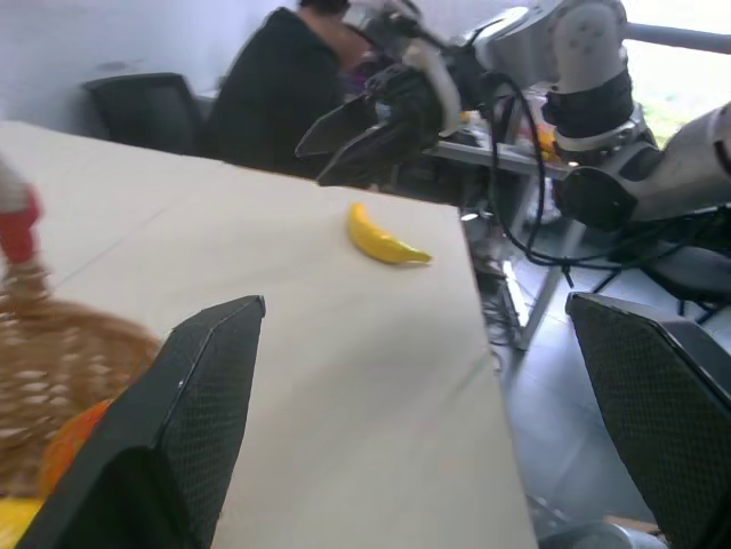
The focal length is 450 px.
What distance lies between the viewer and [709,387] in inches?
2.47

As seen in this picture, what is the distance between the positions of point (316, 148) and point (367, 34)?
91 mm

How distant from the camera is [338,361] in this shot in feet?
1.203

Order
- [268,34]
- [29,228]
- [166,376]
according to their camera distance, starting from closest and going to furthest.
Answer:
[166,376]
[29,228]
[268,34]

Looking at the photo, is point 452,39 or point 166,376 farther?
point 452,39

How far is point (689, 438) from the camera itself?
0.065 m

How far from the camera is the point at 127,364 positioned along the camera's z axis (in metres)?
0.236

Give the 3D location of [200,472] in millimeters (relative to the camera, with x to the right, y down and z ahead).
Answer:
(-24, 29, 66)

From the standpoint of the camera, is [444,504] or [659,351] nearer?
[659,351]

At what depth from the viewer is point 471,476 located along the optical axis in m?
0.298

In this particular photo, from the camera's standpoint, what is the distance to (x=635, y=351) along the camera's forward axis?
0.078m

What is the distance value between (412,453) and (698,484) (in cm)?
25.7

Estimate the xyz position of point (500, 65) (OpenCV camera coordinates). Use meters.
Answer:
(0.097, -0.152, 0.322)

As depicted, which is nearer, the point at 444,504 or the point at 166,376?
the point at 166,376

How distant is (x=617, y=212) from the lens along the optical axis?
0.355 metres

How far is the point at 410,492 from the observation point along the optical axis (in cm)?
27.9

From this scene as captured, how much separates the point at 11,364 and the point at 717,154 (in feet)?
1.459

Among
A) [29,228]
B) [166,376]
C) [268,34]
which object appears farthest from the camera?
[268,34]

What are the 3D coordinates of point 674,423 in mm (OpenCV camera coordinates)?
(47, 23, 68)

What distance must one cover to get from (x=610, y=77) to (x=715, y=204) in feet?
0.379

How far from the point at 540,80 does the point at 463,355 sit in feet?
0.765

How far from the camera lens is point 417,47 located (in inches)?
12.28

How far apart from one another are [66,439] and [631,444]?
8.31 inches
